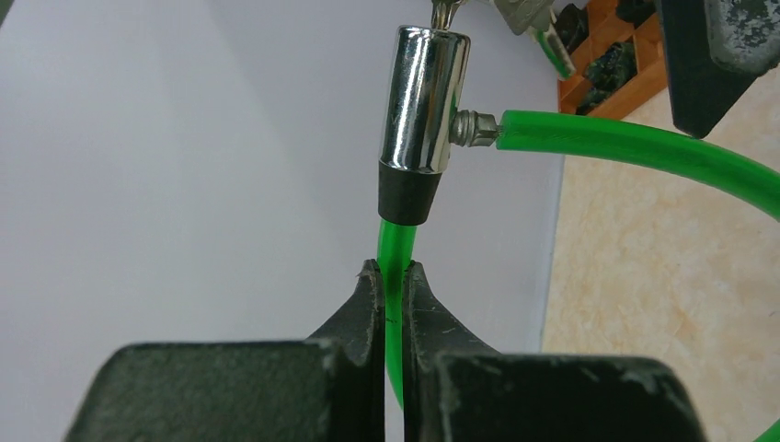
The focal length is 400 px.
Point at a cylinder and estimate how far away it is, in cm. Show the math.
Location: (431, 50)
Endpoints: (405, 225), (435, 29)
Span in pixels = √((435 − 405)² + (225 − 29)²) = 198 px
True span ≈ 5.8 cm
Depth = focal length × true span ÷ span in pixels = 400 × 5.8 ÷ 198 = 11.7 cm
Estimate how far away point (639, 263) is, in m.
0.536
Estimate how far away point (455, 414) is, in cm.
3.3
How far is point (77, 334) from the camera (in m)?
0.543
